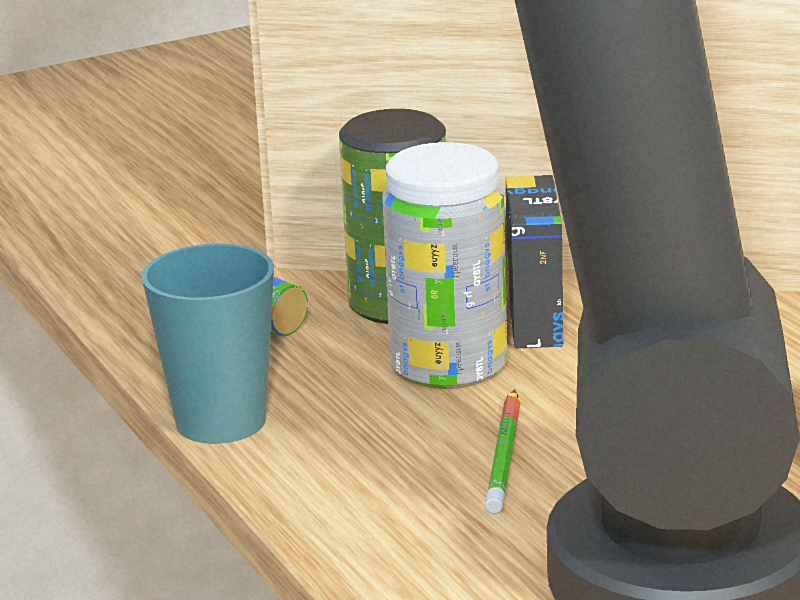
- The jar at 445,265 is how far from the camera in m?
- 1.27 metres
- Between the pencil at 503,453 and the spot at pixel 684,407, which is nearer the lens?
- the spot at pixel 684,407
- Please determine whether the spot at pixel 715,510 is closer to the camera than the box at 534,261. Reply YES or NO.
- YES
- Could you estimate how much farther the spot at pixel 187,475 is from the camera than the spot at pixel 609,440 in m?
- 0.24 metres
